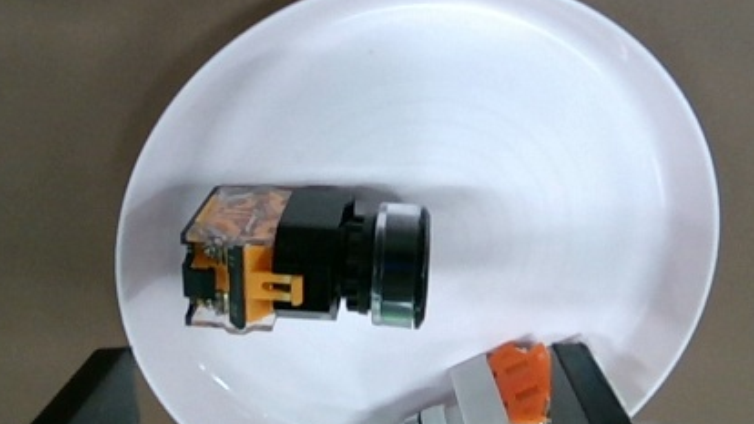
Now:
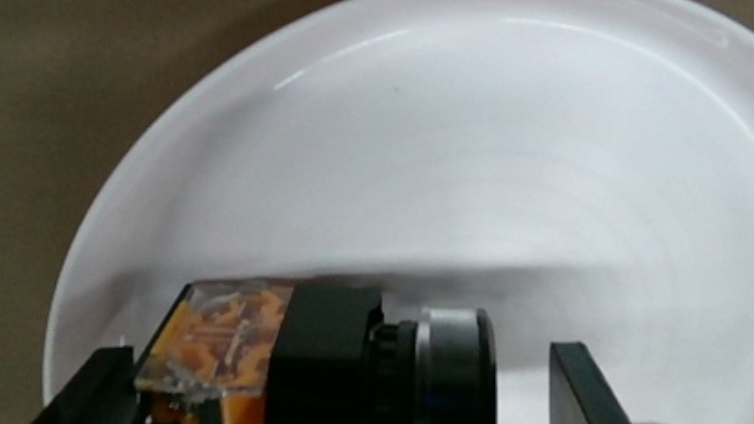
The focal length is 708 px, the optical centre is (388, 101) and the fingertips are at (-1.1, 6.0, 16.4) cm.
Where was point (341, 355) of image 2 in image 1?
[325, 226]
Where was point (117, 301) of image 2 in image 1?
[167, 197]
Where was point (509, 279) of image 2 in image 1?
[447, 195]
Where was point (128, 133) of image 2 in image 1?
[177, 80]
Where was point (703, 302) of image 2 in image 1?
[590, 224]
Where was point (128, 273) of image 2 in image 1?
[174, 184]
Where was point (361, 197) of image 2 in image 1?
[342, 128]
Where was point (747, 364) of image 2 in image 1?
[620, 270]
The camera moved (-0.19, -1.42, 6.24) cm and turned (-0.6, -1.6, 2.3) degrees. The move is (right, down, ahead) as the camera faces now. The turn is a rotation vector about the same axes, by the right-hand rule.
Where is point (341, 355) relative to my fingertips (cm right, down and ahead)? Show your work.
In image 1: (325, 226)
Lens distortion: small
Without the rotation = (325, 226) rotated by (0.6, 1.6, -2.3) degrees = (350, 220)
Parallax in y = 220 - 355 = -135 px
Pixels from centre = 220 - 101 = 119 px
Depth = (focal length · move down - pixels from centre · move ahead) / parallax = (708 · (-1.42) - 119 · 6.24) / (-135) = (-1005.36 - 742.56) / (-135) = -1747.92 / (-135) = 12.9 cm
Right of the camera = (x - centre x) · depth / focal length = (341 - 388) · 12.9 / 708 = -0.9 cm
Down from the camera = (y - centre y) · depth / focal length = (355 - 101) · 12.9 / 708 = 4.6 cm
Offset = (right, down, depth) - fingertips = (-0.9, 4.6, 12.9) - (-1.1, 6.0, 16.4) = (0.2, -1.4, -3.5) cm
Between the fingers? maybe
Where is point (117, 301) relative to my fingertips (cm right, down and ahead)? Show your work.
In image 1: (167, 197)
Lens distortion: small
Without the rotation = (167, 197) rotated by (0.6, 1.6, -2.3) degrees = (193, 197)
Parallax in y = 197 - 301 = -104 px
Pixels from centre = 197 - 101 = 96 px
Depth = (focal length · move down - pixels from centre · move ahead) / parallax = (708 · (-1.42) - 96 · 6.24) / (-104) = (-1005.36 - 599.04) / (-104) = -1604.4 / (-104) = 15.4 cm
Right of the camera = (x - centre x) · depth / focal length = (117 - 388) · 15.4 / 708 = -5.9 cm
Down from the camera = (y - centre y) · depth / focal length = (301 - 101) · 15.4 / 708 = 4.4 cm
Offset = (right, down, depth) - fingertips = (-5.9, 4.4, 15.4) - (-1.1, 6.0, 16.4) = (-4.8, -1.6, -1.0) cm
Between the fingers? maybe
